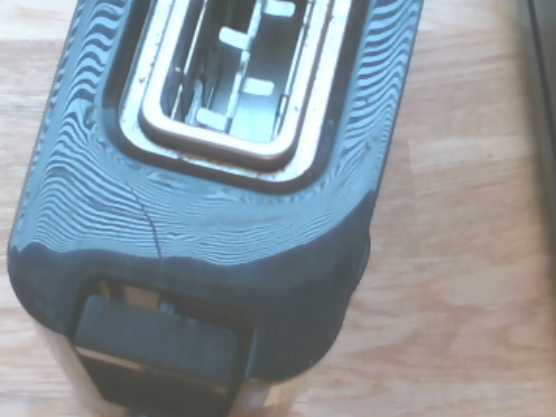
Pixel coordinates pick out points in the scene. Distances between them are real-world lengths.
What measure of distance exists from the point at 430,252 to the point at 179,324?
0.616 ft

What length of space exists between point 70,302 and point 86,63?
0.058 meters

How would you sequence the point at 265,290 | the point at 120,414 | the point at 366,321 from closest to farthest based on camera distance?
the point at 265,290 → the point at 120,414 → the point at 366,321

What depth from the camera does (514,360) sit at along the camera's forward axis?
0.368 m

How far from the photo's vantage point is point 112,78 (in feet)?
0.732

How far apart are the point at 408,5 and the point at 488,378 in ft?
0.583

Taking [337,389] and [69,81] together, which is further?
[337,389]

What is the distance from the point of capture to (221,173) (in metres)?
0.220

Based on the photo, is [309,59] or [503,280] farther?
[503,280]

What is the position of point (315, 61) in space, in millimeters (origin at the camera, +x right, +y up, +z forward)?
(9, 36, 231)

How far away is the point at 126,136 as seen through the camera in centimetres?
21.9

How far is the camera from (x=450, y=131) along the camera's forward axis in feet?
1.290

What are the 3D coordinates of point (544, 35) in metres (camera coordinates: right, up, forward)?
(0.102, 0.067, 0.371)

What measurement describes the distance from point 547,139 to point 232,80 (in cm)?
17.0

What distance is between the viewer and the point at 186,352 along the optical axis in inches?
8.13

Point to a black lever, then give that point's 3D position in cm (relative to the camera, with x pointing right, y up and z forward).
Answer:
(161,361), at (-2.6, -3.4, 20.6)

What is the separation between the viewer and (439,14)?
0.410 meters

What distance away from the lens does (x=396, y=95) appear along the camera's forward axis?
0.752ft
